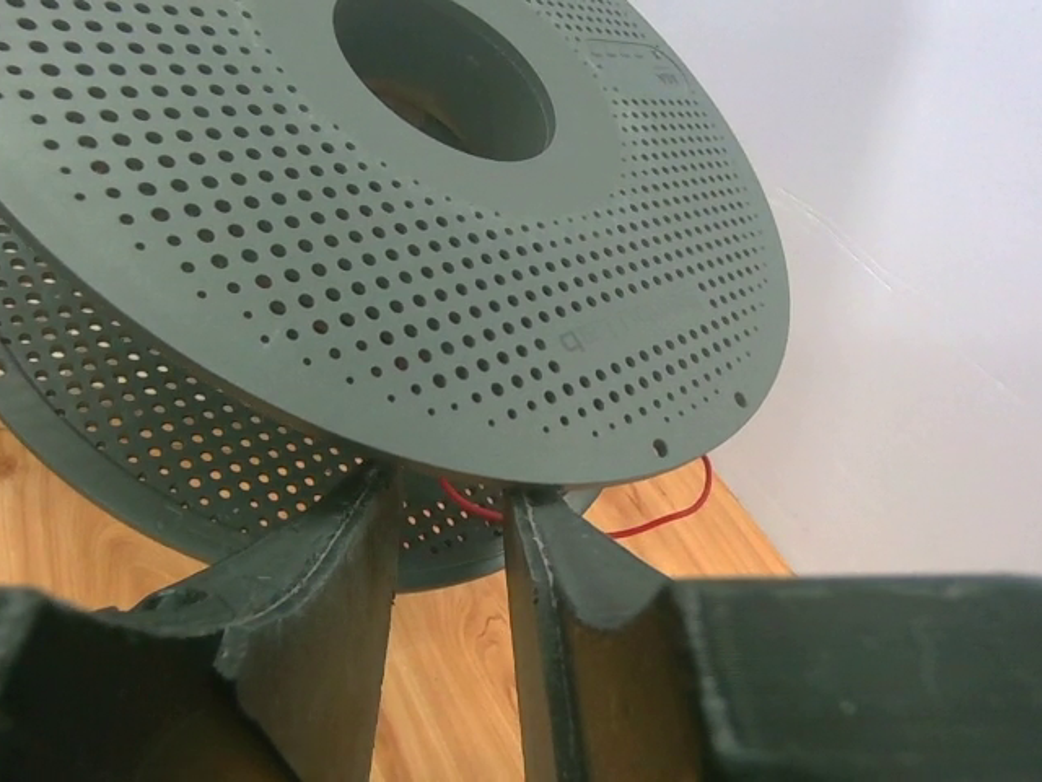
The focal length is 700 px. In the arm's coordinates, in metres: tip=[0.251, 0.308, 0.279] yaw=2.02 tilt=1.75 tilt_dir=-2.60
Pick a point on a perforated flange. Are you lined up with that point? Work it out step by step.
Perforated flange: at (474, 285)
Spot straight below the gripper: (451, 471)
Offset right in the image ≈ -0.016 m, ignoring height (the point only appears right of the landing spot because of the viewpoint)
Offset up in the image ≈ -0.003 m
Image right, in the arm's axes = (cos(yaw), sin(yaw)) = (cos(2.02), sin(2.02)) = (-0.434, 0.901)
Image up, in the arm's axes = (-sin(yaw), cos(yaw)) = (-0.901, -0.434)
Move = offset right * image right + offset up * image up = -0.016 * (-0.434, 0.901) + (-0.003) * (-0.901, -0.434) = (0.010, -0.013) m
New position = tip + move = (0.251, 0.308) + (0.010, -0.013) = (0.261, 0.295) m
Length of the move = sqrt(0.010^2 + (-0.013)^2) = 0.016 m
Lined up (within 0.02 m)? 0.016 < 0.02, so yes
